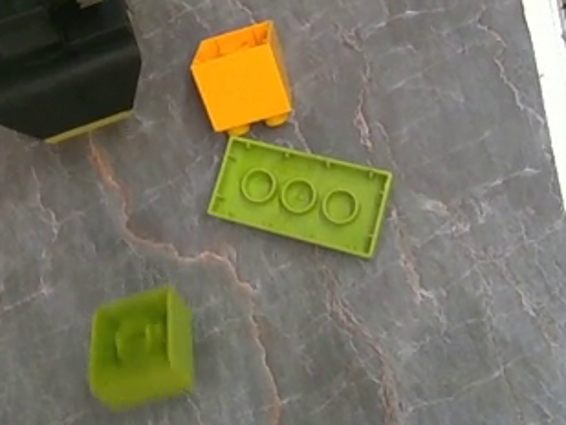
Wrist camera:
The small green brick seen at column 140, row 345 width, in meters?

0.037 m

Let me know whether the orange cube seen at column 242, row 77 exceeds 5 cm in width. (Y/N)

N

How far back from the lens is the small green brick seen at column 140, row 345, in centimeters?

25.4 cm

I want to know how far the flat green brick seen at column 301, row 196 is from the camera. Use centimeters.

27.0 cm

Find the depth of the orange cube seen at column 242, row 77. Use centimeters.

27.4 cm

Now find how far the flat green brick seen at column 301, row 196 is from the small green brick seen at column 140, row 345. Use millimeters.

78 mm

